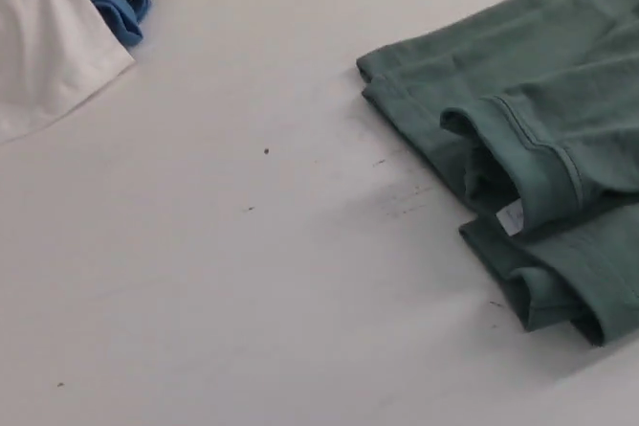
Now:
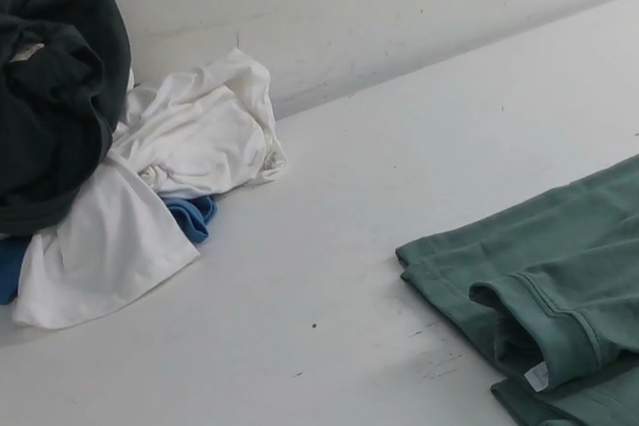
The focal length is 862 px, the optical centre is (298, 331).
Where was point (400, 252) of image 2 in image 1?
[361, 63]
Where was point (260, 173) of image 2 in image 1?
out of view
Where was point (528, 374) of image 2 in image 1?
[501, 214]
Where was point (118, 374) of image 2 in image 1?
[48, 205]
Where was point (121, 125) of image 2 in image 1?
out of view
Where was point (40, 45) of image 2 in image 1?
out of view
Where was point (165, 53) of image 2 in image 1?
out of view
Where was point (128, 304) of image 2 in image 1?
[55, 121]
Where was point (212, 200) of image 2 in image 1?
out of view
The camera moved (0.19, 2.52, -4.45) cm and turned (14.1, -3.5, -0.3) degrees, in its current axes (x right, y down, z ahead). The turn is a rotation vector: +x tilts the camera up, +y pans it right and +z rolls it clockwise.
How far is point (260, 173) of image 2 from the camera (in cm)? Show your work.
In image 1: out of view, so can't triangulate
Depth ≈ 74.9 cm
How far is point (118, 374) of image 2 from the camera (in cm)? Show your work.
In image 1: (48, 205)
Lens distortion: small
Corrected for the turn = (48, 205) rotated by (-14.1, 3.5, 0.3) degrees = (106, 418)
Disparity in y = 418 - 374 = 44 px
Pixels from centre = 418 - 331 = 87 px
Depth = (focal length * move down - pixels from centre * move ahead) / disparity = (862 * 2.52 - 87 * (-4.45)) / 44 = (2172.24 - (-387.15)) / 44 = 2559.39 / 44 = 58.2 cm
